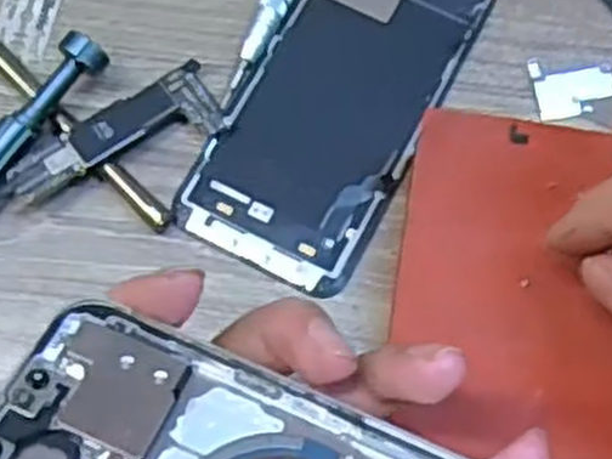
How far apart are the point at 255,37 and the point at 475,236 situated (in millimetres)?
117

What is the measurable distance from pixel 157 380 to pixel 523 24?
209 millimetres

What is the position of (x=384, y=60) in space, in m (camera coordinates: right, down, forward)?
(0.030, -0.064, 0.363)

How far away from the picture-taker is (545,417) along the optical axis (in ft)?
0.93

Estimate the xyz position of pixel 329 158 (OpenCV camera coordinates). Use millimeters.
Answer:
(9, -26, 350)

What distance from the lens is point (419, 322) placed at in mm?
297

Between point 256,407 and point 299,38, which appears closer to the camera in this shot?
point 256,407

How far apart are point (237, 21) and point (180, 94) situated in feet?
0.14

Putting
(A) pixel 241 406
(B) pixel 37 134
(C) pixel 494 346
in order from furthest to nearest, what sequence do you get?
(B) pixel 37 134
(C) pixel 494 346
(A) pixel 241 406

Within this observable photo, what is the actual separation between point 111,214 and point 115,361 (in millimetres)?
118

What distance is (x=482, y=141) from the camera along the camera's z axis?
12.18 inches

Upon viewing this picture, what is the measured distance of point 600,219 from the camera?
0.25 meters

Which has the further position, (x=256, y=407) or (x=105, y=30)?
(x=105, y=30)

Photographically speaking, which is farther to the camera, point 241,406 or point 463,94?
point 463,94

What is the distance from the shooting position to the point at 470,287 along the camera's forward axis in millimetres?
298

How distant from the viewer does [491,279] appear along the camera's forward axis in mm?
298

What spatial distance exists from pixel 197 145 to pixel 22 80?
68mm

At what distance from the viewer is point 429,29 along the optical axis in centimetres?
36.6

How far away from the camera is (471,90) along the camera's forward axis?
358 millimetres

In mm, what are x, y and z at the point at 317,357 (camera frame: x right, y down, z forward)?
(3, 31, 235)

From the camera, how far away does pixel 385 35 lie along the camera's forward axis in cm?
36.6

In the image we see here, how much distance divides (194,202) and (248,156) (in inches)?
1.00

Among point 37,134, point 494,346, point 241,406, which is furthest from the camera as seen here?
point 37,134
